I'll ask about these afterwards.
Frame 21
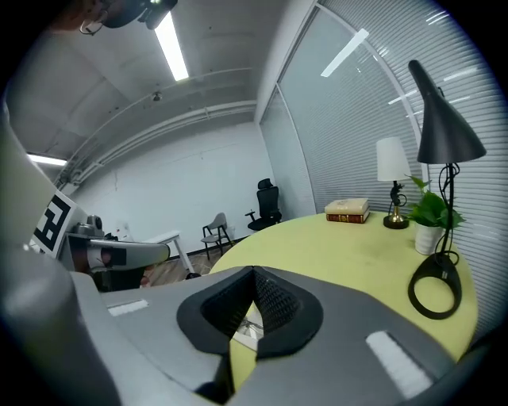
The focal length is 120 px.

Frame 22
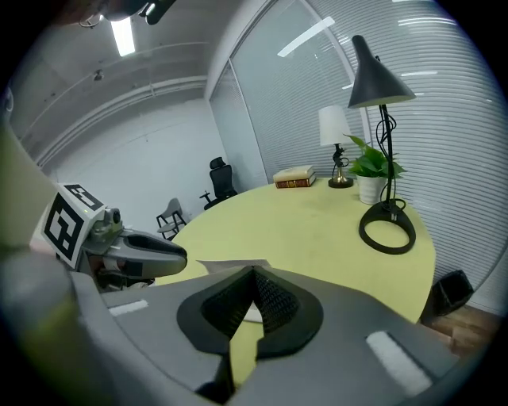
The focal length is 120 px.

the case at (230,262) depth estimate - 0.2m
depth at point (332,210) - 0.4m
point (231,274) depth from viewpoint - 0.1m
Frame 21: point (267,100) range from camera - 1.6m
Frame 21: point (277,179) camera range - 2.3m
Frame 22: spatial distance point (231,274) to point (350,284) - 0.2m
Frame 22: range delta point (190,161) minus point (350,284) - 2.0m
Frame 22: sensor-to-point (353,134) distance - 0.5m
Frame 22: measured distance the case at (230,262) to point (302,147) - 1.0m
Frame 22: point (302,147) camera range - 0.9m
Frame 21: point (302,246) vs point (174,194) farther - point (174,194)
